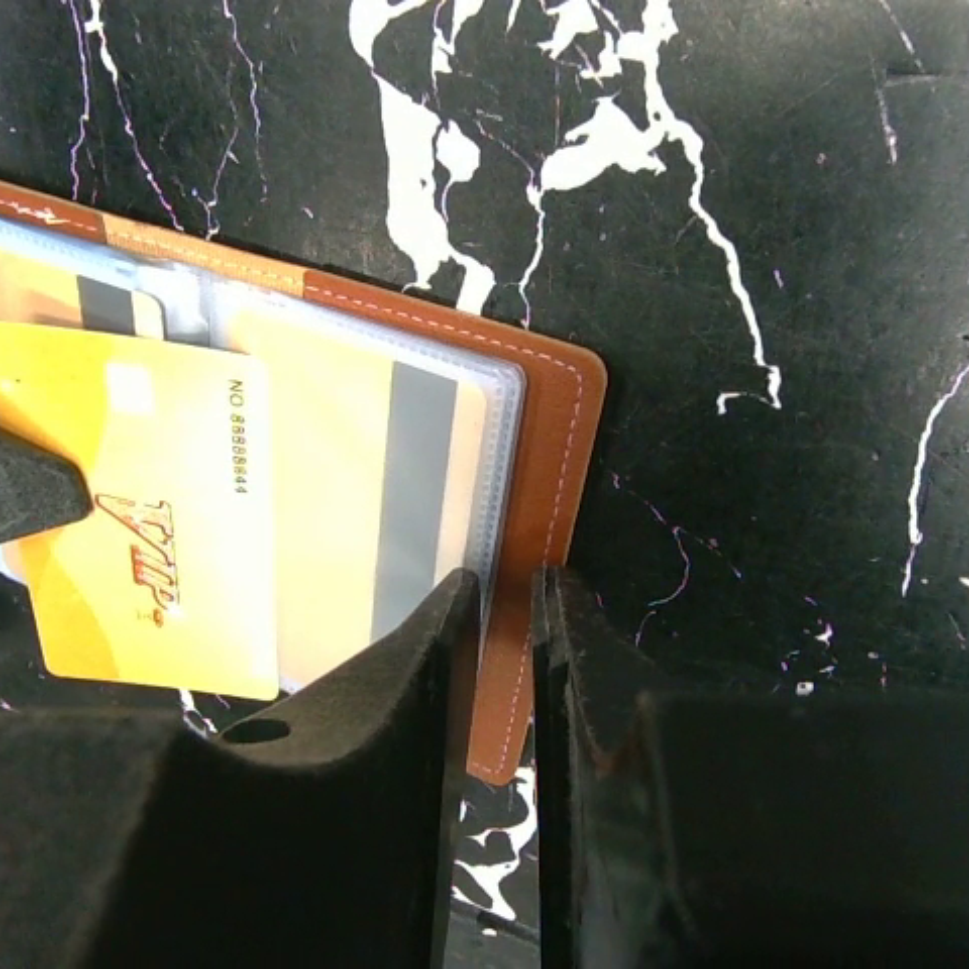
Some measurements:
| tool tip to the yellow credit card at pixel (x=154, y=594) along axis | 12 mm |
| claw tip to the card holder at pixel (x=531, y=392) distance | 37 mm |
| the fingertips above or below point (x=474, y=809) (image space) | above |
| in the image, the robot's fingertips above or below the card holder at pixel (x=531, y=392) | below |
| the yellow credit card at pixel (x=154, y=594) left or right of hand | left |
